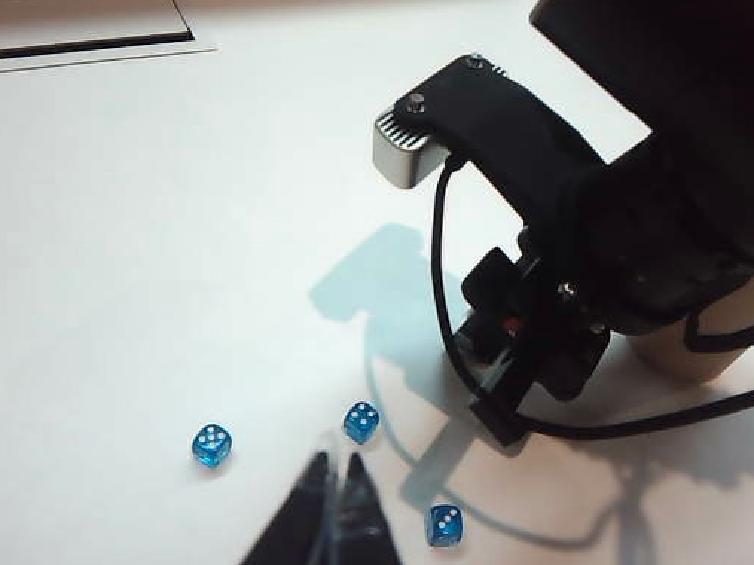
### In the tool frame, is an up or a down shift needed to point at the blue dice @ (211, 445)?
down

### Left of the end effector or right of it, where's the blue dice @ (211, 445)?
left

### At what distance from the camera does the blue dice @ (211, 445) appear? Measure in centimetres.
26.5

